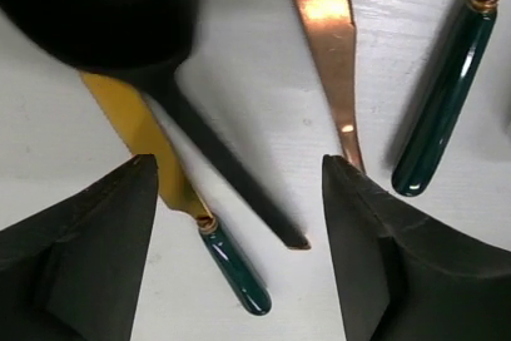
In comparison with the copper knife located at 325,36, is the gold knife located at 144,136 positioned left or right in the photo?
left
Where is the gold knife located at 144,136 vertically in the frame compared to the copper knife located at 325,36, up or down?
down
